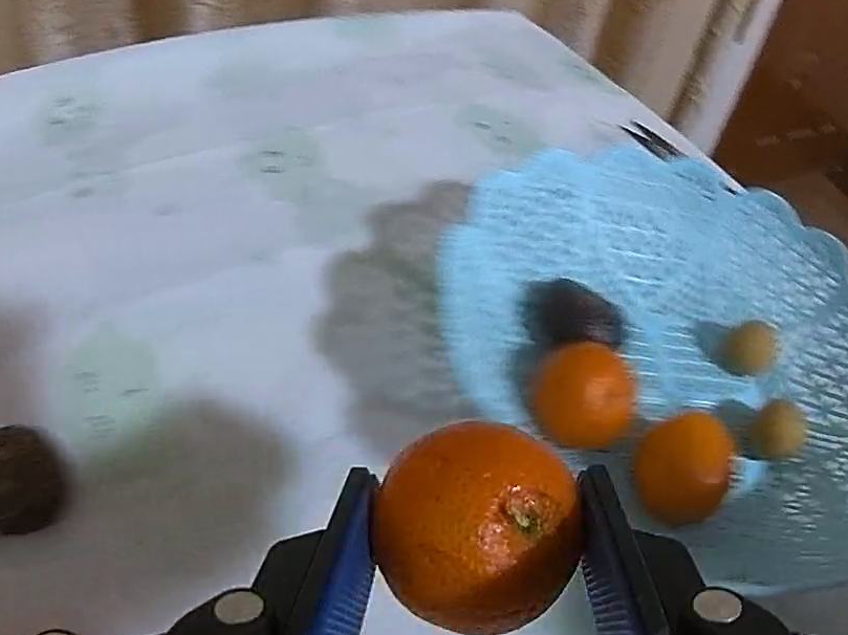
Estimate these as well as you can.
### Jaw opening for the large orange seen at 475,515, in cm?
3 centimetres

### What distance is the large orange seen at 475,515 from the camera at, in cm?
10 centimetres

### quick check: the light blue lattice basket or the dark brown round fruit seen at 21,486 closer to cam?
the dark brown round fruit

